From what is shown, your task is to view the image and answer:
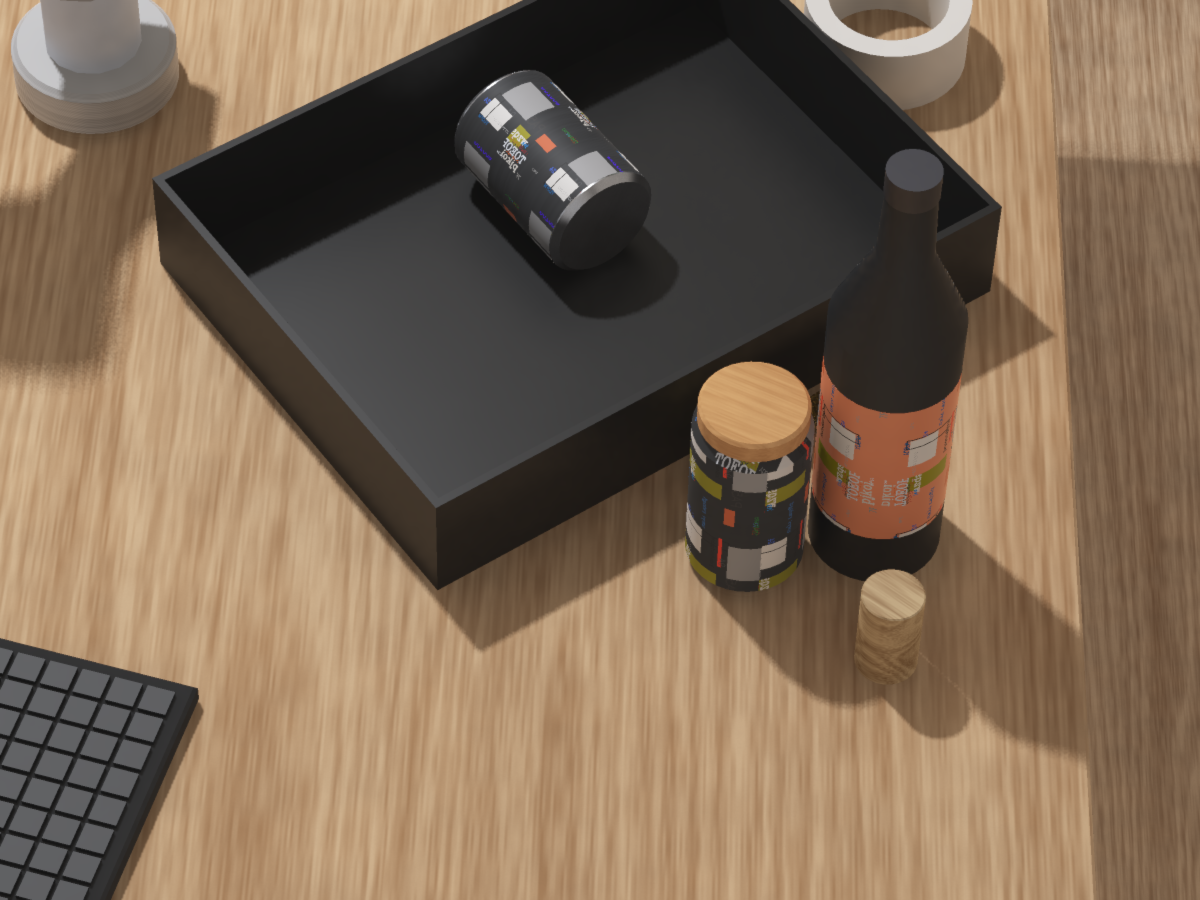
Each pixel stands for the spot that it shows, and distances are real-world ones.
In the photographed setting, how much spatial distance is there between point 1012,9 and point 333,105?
18.07 inches

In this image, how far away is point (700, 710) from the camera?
227.1cm

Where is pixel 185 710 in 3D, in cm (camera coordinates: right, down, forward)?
(-22.7, 14.3, 224.9)

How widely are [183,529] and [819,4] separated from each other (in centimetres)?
53.7

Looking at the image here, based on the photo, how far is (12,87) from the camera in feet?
8.410

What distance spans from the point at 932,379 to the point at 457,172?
0.438 meters

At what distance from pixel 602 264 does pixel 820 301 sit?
0.557 ft

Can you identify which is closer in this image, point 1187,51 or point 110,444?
point 110,444

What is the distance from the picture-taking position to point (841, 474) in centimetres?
226.9

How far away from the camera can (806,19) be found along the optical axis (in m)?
2.508

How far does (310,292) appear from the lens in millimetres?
2456

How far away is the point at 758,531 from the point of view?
2.274 metres

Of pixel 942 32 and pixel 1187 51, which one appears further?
pixel 1187 51

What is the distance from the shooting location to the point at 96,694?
7.380ft

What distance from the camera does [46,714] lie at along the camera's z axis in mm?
2240

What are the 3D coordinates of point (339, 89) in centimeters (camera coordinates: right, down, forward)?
(-15.6, -21.6, 246.3)

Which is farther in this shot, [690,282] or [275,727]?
[690,282]

